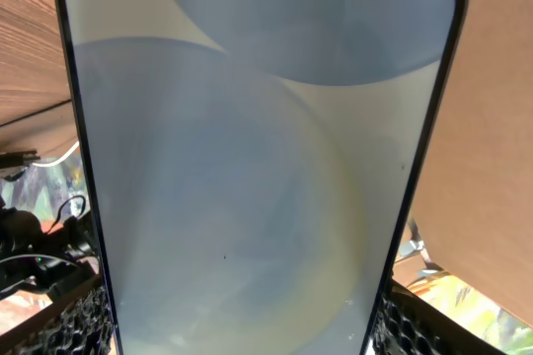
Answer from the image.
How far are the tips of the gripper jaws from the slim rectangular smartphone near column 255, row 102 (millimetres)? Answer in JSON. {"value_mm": 57}
